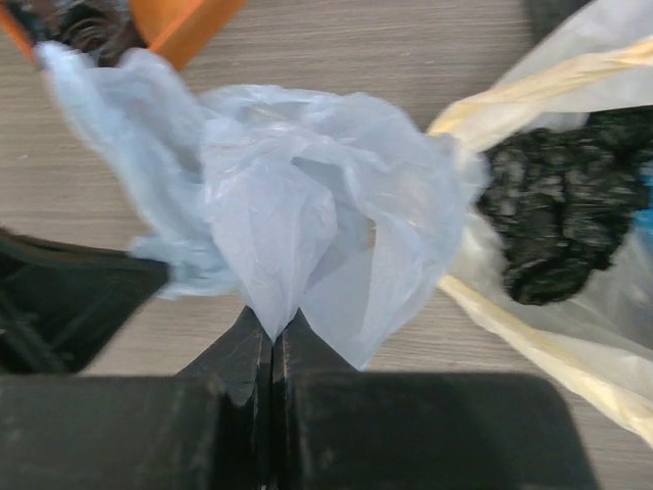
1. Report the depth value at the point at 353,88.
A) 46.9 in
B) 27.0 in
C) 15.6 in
C)
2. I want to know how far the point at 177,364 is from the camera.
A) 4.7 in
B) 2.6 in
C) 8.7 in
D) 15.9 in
D)
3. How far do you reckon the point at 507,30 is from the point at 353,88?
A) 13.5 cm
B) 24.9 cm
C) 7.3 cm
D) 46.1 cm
A)
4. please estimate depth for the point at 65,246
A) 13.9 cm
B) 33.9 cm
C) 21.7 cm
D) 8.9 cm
C)
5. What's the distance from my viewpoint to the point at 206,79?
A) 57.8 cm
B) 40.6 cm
B)
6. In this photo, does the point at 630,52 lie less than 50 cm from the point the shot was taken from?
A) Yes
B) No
A)
